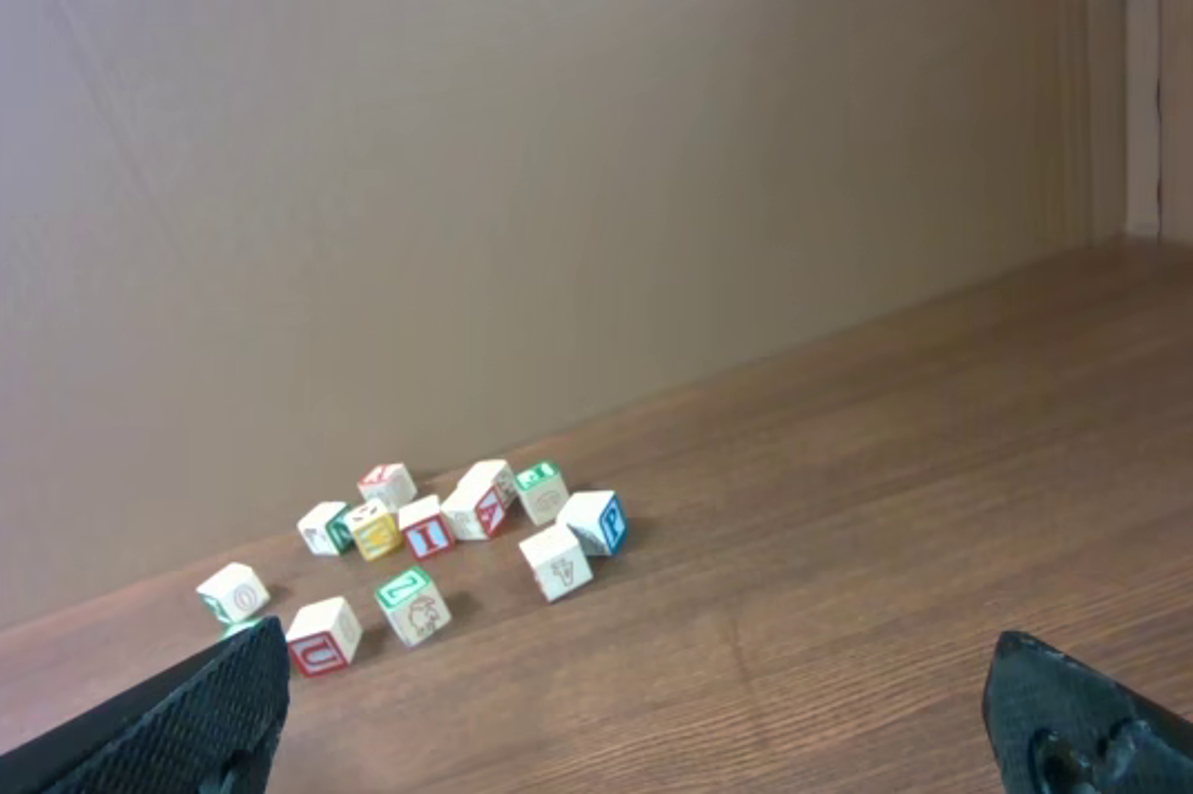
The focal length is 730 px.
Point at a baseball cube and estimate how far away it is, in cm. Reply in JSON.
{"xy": [324, 634], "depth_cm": 42.2}
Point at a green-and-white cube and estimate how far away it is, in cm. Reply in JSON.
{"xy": [542, 489], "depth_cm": 50.3}
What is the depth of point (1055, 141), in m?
0.630
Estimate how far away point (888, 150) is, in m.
0.608
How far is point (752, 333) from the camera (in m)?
0.646
